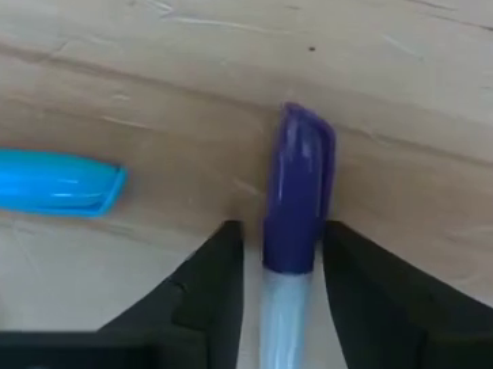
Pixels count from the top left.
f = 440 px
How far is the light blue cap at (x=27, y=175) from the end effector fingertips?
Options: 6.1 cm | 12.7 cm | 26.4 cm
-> 6.1 cm
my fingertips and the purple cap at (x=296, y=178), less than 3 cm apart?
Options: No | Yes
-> Yes
